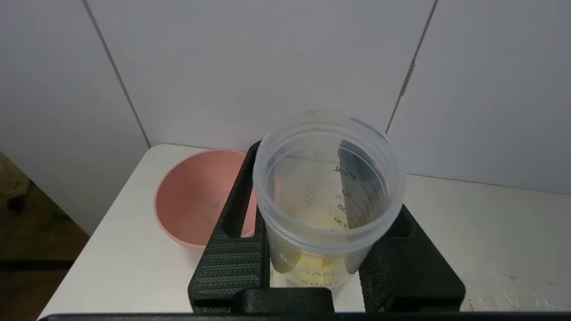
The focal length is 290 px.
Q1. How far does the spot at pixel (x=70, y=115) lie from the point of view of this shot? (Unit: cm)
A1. about 49.3 cm

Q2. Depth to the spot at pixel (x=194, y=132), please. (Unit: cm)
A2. about 48.5 cm

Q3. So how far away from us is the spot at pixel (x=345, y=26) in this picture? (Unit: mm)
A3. about 318 mm

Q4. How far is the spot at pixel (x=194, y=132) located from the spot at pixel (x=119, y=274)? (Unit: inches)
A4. about 9.2 in

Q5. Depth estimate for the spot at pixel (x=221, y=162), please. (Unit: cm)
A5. about 42.1 cm

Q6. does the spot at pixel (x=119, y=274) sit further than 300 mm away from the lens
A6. yes

